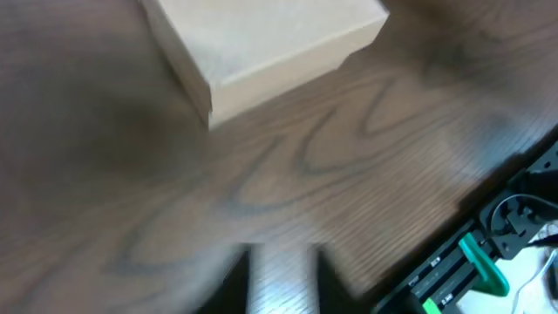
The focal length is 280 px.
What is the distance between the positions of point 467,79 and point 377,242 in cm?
30.0

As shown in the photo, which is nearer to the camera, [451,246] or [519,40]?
[451,246]

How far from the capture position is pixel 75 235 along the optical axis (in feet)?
0.85

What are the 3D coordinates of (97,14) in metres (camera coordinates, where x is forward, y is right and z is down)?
(0.313, -0.206, -0.160)

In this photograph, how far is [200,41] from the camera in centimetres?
22.2

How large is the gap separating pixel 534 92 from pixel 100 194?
0.65 metres

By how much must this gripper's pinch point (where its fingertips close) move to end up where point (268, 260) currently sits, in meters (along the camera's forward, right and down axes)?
(0.202, -0.013, 0.074)

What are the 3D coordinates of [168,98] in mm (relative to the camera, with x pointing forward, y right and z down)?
(311, -124, -65)

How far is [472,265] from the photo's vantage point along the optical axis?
334mm

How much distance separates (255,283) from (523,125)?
1.552ft

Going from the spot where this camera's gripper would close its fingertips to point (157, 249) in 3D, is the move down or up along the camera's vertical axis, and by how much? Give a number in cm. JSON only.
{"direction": "down", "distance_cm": 5.5}

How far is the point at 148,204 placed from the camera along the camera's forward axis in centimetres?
28.1

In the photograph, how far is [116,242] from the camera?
26.6 cm

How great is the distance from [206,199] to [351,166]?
0.18 m

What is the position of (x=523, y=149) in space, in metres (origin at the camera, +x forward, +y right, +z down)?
(0.430, 0.372, -0.012)

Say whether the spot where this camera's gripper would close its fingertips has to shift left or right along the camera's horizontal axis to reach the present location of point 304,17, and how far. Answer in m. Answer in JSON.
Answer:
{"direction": "right", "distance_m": 0.022}

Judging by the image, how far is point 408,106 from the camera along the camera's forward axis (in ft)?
1.29

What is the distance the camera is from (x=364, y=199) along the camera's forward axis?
1.123ft

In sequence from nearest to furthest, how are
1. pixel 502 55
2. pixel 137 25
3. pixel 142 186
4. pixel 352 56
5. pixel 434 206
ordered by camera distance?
pixel 142 186 → pixel 137 25 → pixel 434 206 → pixel 352 56 → pixel 502 55

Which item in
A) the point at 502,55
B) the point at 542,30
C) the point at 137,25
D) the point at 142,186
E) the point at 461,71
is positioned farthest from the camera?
the point at 542,30

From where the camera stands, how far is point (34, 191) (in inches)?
10.18

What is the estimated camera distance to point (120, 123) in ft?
0.96

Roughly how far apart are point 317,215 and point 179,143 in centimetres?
17.2

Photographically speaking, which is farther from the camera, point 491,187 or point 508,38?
point 508,38

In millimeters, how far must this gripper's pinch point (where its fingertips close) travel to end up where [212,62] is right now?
172

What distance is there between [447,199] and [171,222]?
343mm

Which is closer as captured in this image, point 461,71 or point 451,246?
point 451,246
